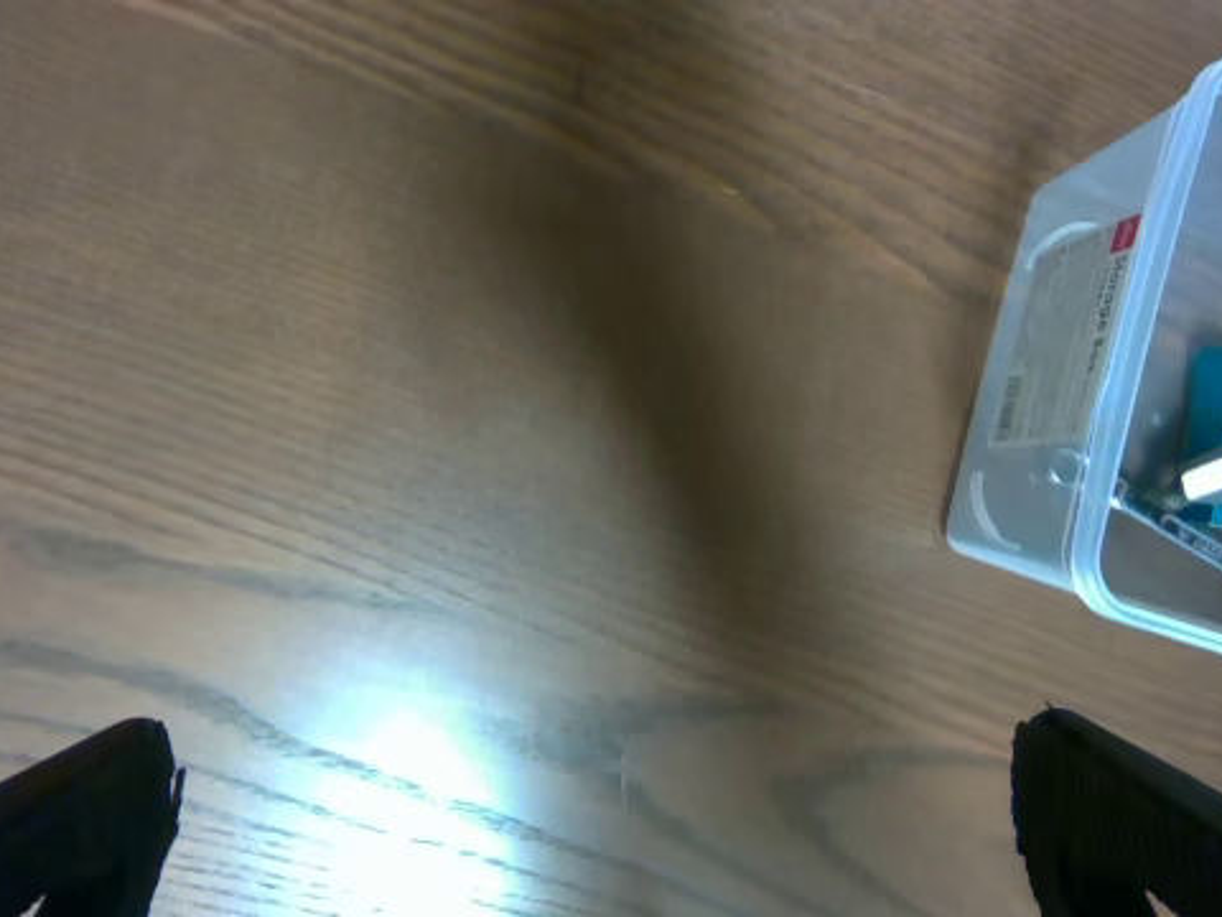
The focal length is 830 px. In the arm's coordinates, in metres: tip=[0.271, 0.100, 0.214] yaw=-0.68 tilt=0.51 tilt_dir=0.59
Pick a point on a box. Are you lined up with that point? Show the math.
Box: at (1090, 355)
Where the gripper would land: (509, 565)
Error right in the picture ≈ 0.183 m
Error up in the picture ≈ 0.075 m
Picture right, in the arm's axes = (cos(yaw), sin(yaw)) = (cos(-0.68), sin(-0.68)) = (0.778, -0.629)
Picture up, in the arm's axes = (-sin(yaw), cos(yaw)) = (0.629, 0.778)
Move = error right · picture right + error up · picture up = 0.183 · (0.778, -0.629) + 0.075 · (0.629, 0.778) = (0.190, -0.057) m
Target = tip + move = (0.271, 0.100) + (0.190, -0.057) = (0.461, 0.043) m
Length of the move = √(0.190² + (-0.057)²) = 0.198 m
Lined up (within 0.02 m)? 0.198 ≥ 0.02, so no
